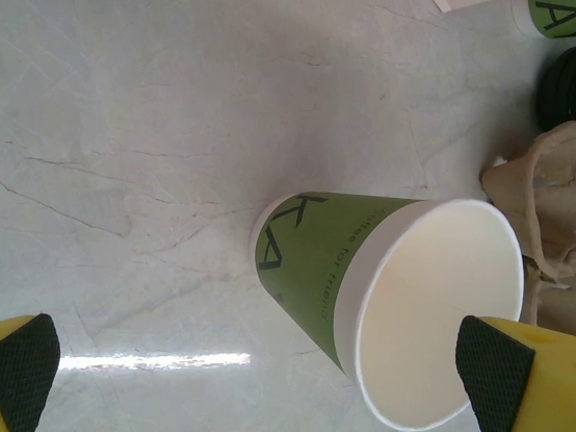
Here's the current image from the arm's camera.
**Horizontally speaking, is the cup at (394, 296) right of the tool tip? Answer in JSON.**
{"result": true}

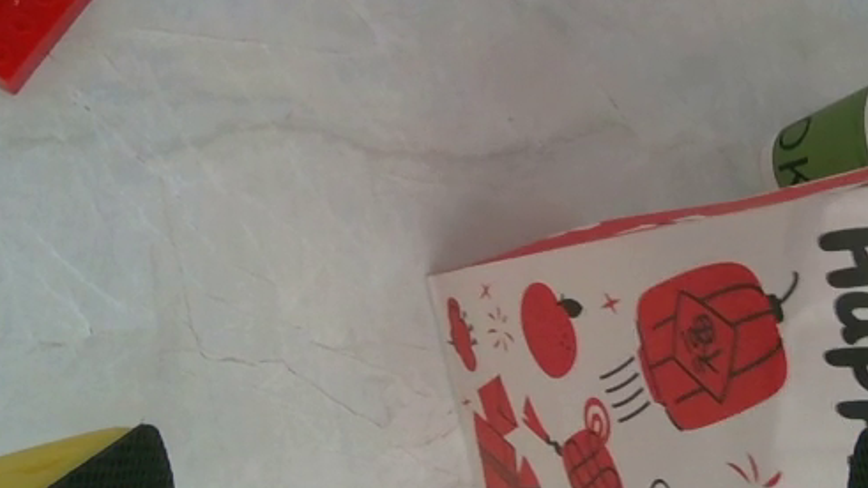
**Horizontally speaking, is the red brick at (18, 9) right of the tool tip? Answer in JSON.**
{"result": false}

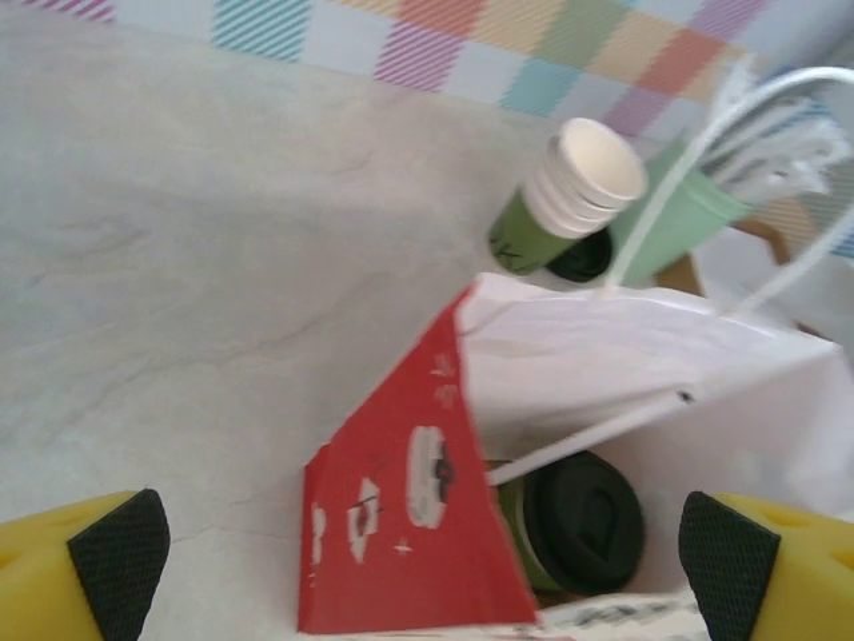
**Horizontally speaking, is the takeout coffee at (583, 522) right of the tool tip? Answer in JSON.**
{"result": true}

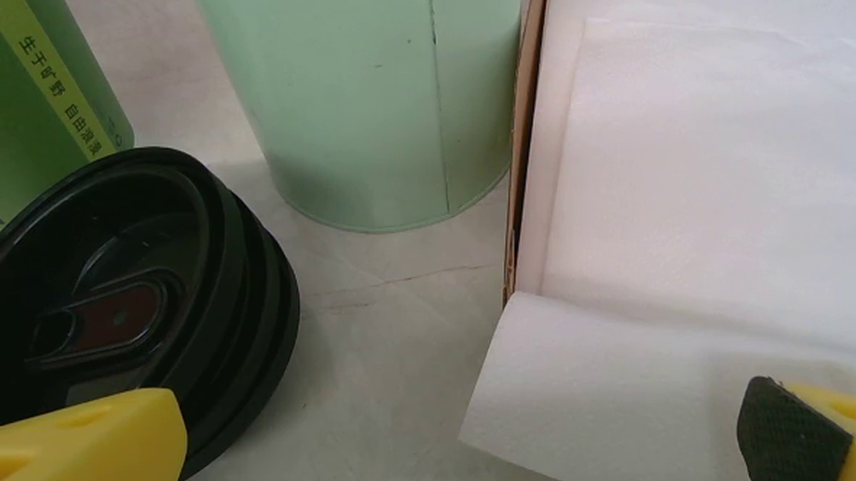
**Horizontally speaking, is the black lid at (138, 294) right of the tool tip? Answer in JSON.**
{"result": false}

